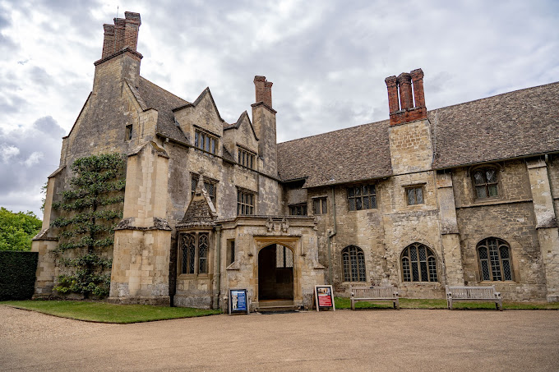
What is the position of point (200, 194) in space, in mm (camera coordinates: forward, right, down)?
(18359, -3876, 406)

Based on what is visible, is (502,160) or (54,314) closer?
(54,314)

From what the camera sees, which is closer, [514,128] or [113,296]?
[113,296]

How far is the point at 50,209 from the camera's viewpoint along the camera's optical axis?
67.4 ft

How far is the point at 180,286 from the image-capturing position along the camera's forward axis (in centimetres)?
1695

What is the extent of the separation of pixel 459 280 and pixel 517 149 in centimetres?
729

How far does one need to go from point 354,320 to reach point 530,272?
36.5 ft

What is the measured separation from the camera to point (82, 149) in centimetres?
2062

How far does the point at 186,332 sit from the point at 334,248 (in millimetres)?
14311

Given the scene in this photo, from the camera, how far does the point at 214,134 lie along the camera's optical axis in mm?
21734

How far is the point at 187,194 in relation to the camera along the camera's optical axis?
1894cm

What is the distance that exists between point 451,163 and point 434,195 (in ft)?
6.42

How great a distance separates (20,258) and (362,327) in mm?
17712

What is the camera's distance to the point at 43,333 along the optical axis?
9.74 m

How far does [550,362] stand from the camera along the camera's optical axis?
6.21 m

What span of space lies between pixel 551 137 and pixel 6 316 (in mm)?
24663

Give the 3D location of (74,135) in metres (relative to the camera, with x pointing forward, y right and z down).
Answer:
(21.70, -11.97, -2.97)

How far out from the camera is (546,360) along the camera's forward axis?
6379mm

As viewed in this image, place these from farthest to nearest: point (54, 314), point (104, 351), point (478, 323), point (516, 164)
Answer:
point (516, 164) > point (54, 314) > point (478, 323) > point (104, 351)

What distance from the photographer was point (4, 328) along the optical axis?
10.6 meters

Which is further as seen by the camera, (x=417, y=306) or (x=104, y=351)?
(x=417, y=306)

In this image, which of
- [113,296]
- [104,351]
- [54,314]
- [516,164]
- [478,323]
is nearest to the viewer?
[104,351]

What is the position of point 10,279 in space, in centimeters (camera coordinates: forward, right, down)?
(1862, -1348, 469)
